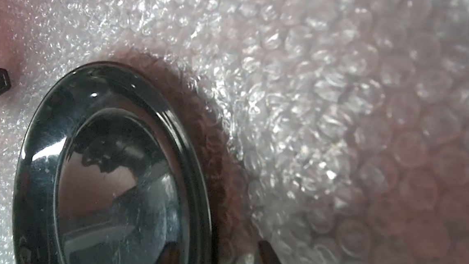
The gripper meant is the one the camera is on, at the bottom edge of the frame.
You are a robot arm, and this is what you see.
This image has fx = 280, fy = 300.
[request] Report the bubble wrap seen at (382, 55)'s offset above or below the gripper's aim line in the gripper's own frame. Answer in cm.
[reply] 5.9cm up
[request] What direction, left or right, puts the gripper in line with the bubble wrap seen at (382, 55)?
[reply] Right
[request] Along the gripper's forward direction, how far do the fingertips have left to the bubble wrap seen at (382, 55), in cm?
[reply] 3.0cm
